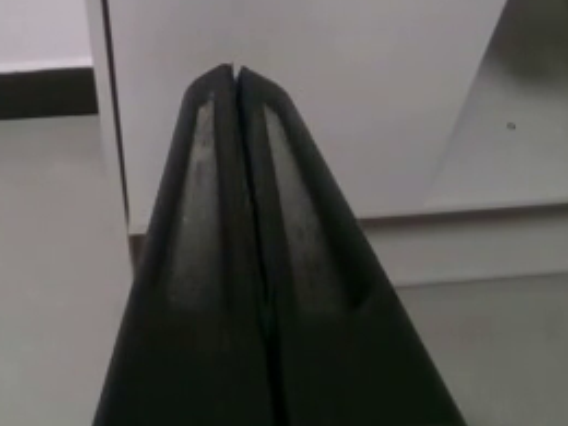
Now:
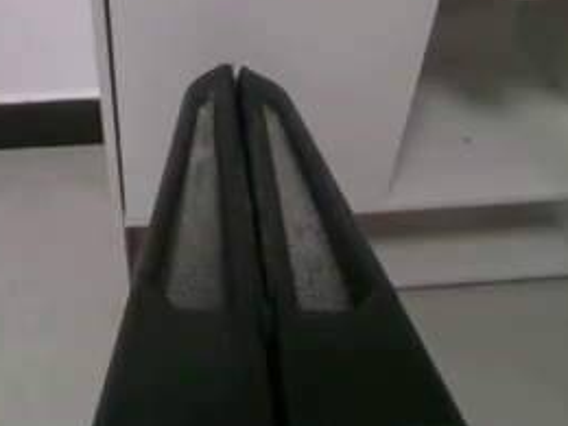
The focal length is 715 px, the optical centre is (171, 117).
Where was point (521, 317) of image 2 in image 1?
[559, 316]
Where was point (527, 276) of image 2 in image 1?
[567, 269]
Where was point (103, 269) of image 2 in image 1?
[104, 262]
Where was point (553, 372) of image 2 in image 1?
out of view
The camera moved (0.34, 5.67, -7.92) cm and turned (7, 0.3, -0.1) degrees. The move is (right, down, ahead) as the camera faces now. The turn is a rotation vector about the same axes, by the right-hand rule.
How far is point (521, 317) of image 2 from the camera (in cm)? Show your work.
In image 1: (559, 316)
Lens distortion: too large to triangulate
Depth by eye ≈ 66.4 cm
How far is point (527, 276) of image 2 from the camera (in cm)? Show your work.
In image 1: (567, 269)
Lens distortion: too large to triangulate
Depth by eye ≈ 68.8 cm
